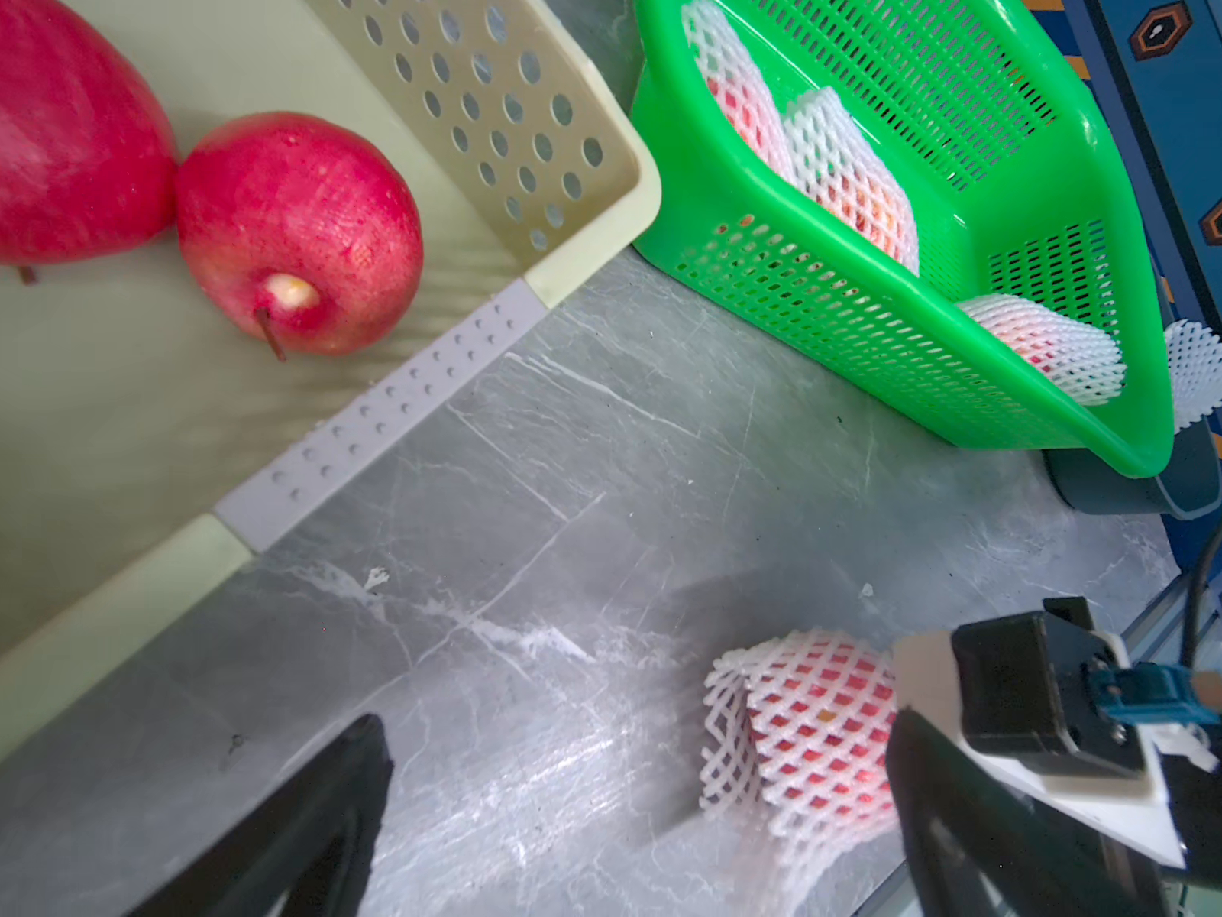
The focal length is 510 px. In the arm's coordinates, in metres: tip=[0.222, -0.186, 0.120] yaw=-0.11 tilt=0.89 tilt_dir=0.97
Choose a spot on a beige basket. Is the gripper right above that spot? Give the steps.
Beige basket: at (110, 412)
Going straight down, the gripper lands at: (492, 678)
Error right in the picture ≈ -0.115 m
Error up in the picture ≈ 0.072 m
Picture right, in the arm's axes = (cos(yaw), sin(yaw)) = (cos(-0.11), sin(-0.11)) = (0.994, -0.110)
Picture up, in the arm's axes = (-sin(yaw), cos(yaw)) = (0.110, 0.994)
Move = error right × picture right + error up × picture up = -0.115 × (0.994, -0.110) + 0.072 × (0.110, 0.994) = (-0.106, 0.084) m
New position = tip + move = (0.222, -0.186) + (-0.106, 0.084) = (0.116, -0.102) m
Distance to move = √((-0.106)² + 0.084²) = 0.135 m
Lined up (within 0.02 m)? 0.135 ≥ 0.02, so no
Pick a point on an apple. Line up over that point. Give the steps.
Apple: at (298, 212)
Going straight down, the gripper lands at: (492, 678)
Error right in the picture ≈ -0.073 m
Error up in the picture ≈ 0.110 m
Picture right, in the arm's axes = (cos(yaw), sin(yaw)) = (cos(-0.11), sin(-0.11)) = (0.994, -0.110)
Picture up, in the arm's axes = (-sin(yaw), cos(yaw)) = (0.110, 0.994)
Move = error right × picture right + error up × picture up = -0.073 × (0.994, -0.110) + 0.110 × (0.110, 0.994) = (-0.060, 0.117) m
New position = tip + move = (0.222, -0.186) + (-0.060, 0.117) = (0.162, -0.069) m
Distance to move = √((-0.060)² + 0.117²) = 0.131 m
Lined up already (within 0.02 m)? 0.131 ≥ 0.02, so no
